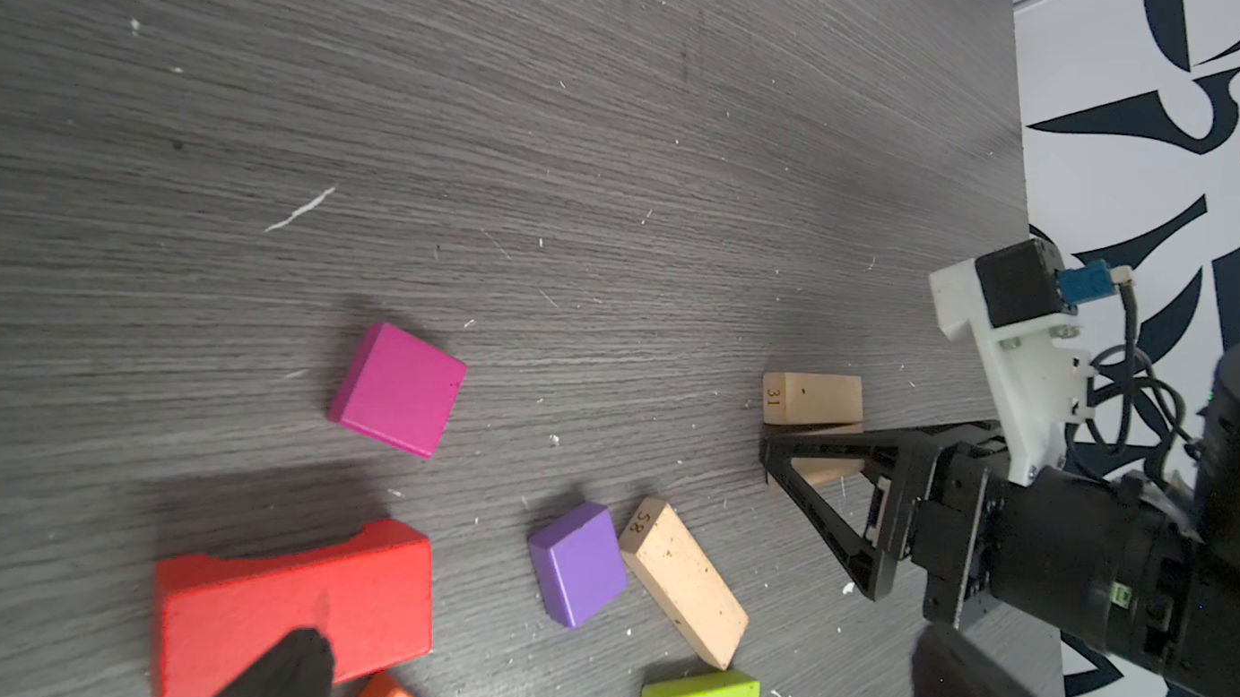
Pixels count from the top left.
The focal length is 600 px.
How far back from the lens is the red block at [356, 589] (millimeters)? The red block at [356, 589] lies at roughly 153 millimeters from the camera.
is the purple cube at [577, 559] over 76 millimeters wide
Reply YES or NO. NO.
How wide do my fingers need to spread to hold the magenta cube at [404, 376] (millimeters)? The width across the magenta cube at [404, 376] works out to 32 millimeters.
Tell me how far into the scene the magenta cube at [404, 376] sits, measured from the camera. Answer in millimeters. Measured from the camera, the magenta cube at [404, 376] is 180 millimeters away.
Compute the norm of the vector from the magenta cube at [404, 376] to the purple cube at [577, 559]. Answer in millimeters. The straight-line distance between the magenta cube at [404, 376] and the purple cube at [577, 559] is 89 millimeters.
